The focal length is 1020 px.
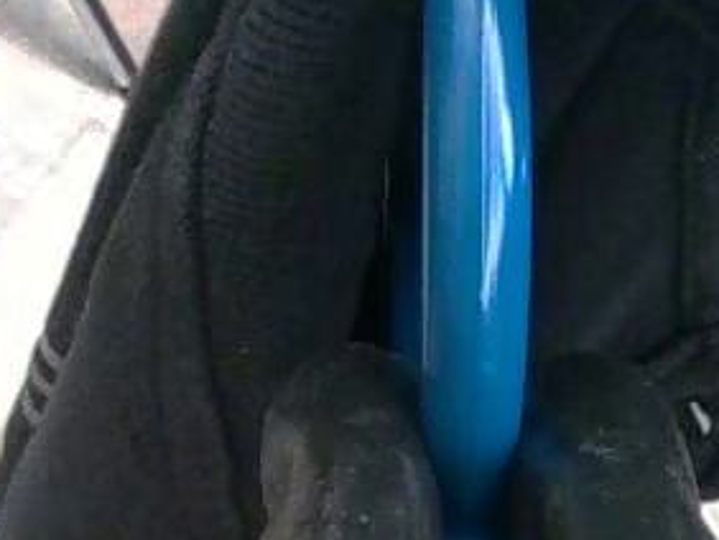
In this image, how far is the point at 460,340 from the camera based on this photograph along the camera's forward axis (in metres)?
0.079

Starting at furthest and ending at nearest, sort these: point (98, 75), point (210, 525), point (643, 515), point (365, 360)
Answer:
point (98, 75)
point (210, 525)
point (365, 360)
point (643, 515)

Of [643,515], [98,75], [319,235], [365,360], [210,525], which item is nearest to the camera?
[643,515]

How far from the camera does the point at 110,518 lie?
143 millimetres

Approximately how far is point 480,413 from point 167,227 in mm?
51

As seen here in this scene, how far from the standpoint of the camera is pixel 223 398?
0.123 metres

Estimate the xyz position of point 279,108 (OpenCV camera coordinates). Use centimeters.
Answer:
(-0.8, -1.6, 10.4)

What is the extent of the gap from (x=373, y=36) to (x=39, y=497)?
0.090 metres

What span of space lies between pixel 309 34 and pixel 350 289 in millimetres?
29

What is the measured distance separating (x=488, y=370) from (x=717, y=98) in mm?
55

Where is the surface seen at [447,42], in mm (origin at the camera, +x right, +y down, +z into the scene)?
(7, -18, 81)

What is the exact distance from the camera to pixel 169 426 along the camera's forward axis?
0.128m

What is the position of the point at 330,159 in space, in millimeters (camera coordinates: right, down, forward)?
(-3, -11, 106)

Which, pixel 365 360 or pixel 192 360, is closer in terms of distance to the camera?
pixel 365 360

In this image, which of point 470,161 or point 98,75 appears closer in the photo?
point 470,161

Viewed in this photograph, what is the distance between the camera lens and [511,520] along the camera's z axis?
0.249ft

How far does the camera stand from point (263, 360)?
4.73 inches

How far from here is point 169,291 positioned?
0.389ft

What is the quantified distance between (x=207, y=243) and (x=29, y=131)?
0.969 metres

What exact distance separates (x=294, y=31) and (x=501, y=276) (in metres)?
0.036

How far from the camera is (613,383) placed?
8.3 centimetres

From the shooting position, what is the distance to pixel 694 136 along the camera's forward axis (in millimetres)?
120

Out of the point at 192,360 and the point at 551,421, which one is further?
the point at 192,360
